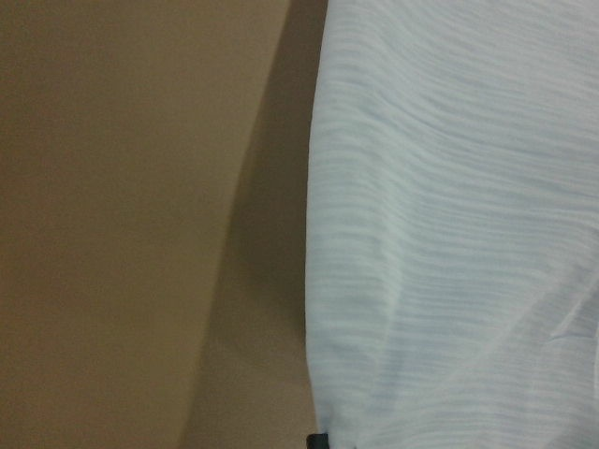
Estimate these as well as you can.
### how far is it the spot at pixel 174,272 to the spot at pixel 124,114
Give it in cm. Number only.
7.6

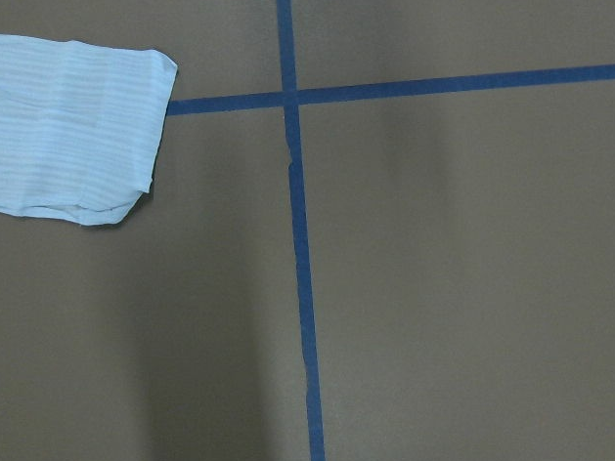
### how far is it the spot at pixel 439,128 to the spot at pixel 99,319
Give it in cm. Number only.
27.2

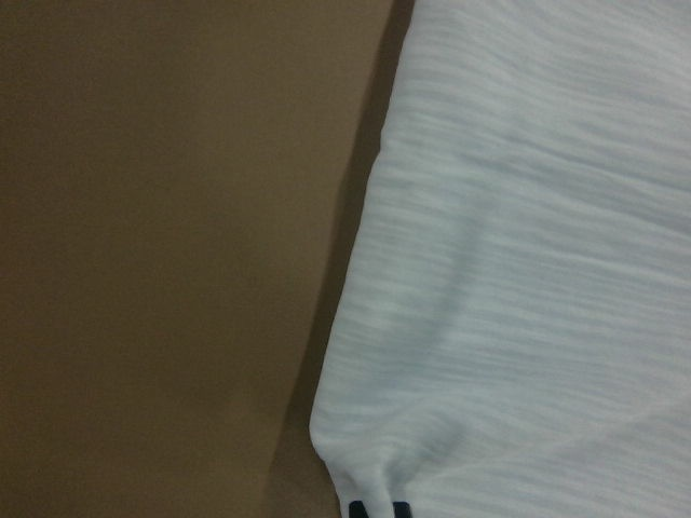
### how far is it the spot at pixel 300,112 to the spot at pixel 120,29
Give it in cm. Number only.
6.1

